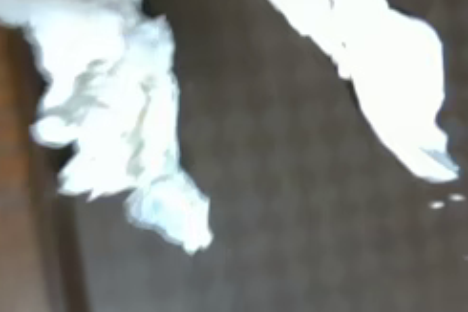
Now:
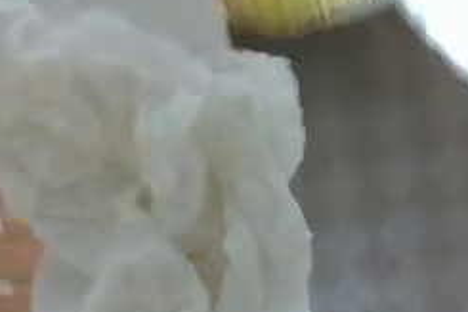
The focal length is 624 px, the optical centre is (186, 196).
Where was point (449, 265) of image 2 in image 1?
[270, 151]
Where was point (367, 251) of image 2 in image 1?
[214, 138]
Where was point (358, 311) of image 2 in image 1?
[208, 183]
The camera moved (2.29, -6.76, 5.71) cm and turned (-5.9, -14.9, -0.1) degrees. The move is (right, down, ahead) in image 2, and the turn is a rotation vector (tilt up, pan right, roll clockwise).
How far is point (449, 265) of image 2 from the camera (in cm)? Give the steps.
Same point in image 1: (270, 151)
Lens distortion: small
Without the rotation = (270, 151) rotated by (5.9, 14.9, 0.1) degrees = (448, 80)
Parallax in y = 80 - 265 = -185 px
Pixels from centre = 80 - 196 = -116 px
Depth = (focal length × move down - pixels from centre × move ahead) / parallax = (624 × (-6.76) - (-116) × 5.71) / (-185) = (-4218.24 - (-662.36)) / (-185) = -3555.88 / (-185) = 19.2 cm
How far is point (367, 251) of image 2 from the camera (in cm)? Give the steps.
Same point in image 1: (214, 138)
Lens distortion: small
Without the rotation = (214, 138) rotated by (5.9, 14.9, 0.1) degrees = (384, 68)
Parallax in y = 68 - 251 = -183 px
Pixels from centre = 68 - 196 = -128 px
Depth = (focal length × move down - pixels from centre × move ahead) / parallax = (624 × (-6.76) - (-128) × 5.71) / (-183) = (-4218.24 - (-730.88)) / (-183) = -3487.36 / (-183) = 19.1 cm
